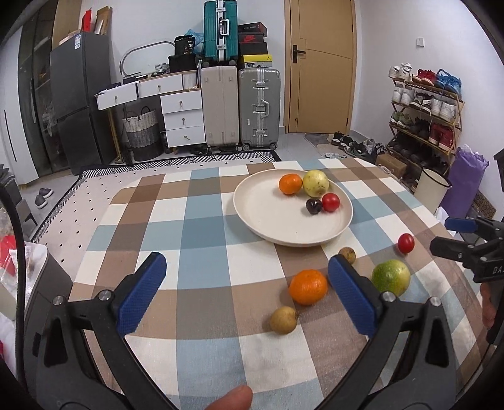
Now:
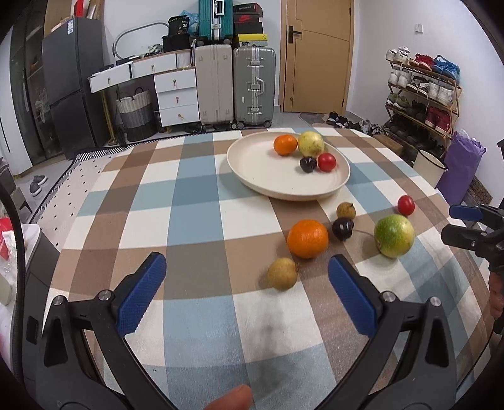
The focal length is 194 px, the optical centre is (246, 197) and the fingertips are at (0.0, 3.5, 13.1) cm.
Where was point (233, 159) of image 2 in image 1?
[239, 201]
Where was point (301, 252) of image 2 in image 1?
[302, 300]
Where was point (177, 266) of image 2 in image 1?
[188, 310]
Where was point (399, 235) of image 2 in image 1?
[395, 281]
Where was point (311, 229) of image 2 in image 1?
[311, 281]
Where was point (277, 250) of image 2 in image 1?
[280, 296]
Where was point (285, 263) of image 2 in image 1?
[286, 313]
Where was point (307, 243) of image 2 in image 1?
[307, 293]
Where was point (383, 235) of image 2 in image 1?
[380, 281]
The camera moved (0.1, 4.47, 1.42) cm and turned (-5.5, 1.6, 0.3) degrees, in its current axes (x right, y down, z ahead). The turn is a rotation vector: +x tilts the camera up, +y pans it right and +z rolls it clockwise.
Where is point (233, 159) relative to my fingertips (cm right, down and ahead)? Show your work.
In image 1: (239, 201)
Lens distortion: too large to triangulate
Depth by eye ≈ 37.2 cm
Right of the camera ≈ -2.5 cm
Down from the camera ≈ -7.5 cm
From the fingertips = (right, down, depth) - fingertips = (-2.5, -7.5, 37.2) - (0.0, 3.5, 13.1) = (-2.5, -11.0, 24.1) cm
Between the fingers? no
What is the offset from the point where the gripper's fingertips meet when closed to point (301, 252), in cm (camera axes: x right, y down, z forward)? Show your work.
In image 1: (302, 300)
Lens distortion: too large to triangulate
Depth by eye ≈ 20.4 cm
Right of the camera ≈ 6.1 cm
Down from the camera ≈ 6.1 cm
From the fingertips = (right, down, depth) - fingertips = (6.1, 6.1, 20.4) - (0.0, 3.5, 13.1) = (6.1, 2.6, 7.3) cm
Between the fingers? no
